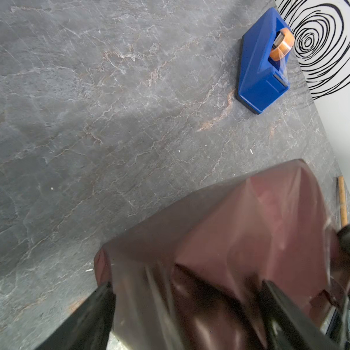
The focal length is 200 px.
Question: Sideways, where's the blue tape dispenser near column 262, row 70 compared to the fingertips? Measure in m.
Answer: right: 0.118

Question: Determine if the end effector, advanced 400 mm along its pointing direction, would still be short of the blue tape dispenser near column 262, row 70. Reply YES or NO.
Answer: NO

